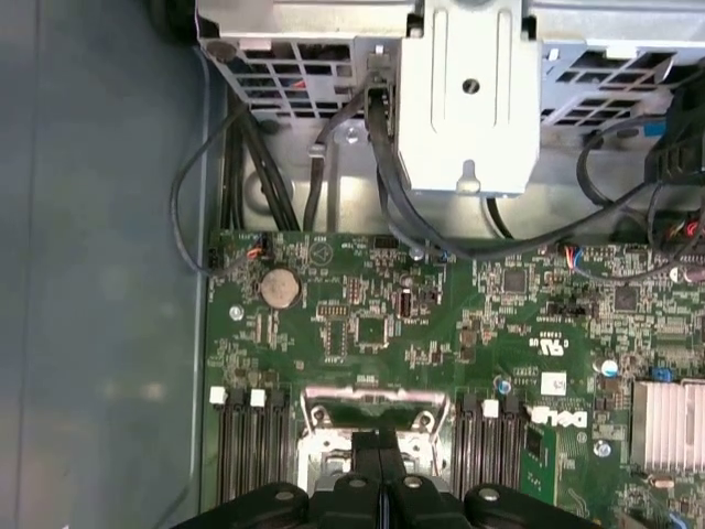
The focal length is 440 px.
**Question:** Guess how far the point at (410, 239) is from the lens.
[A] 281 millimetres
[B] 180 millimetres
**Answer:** [B] 180 millimetres

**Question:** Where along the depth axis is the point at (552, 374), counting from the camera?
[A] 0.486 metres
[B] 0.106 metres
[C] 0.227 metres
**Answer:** [C] 0.227 metres

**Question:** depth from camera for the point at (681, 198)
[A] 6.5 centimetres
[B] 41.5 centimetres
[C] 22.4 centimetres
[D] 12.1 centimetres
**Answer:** [C] 22.4 centimetres

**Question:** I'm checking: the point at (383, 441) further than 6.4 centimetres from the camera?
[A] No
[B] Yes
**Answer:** [B] Yes

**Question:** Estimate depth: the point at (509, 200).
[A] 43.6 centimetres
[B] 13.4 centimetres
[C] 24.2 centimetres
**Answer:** [C] 24.2 centimetres

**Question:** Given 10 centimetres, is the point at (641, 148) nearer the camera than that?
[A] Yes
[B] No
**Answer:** [B] No

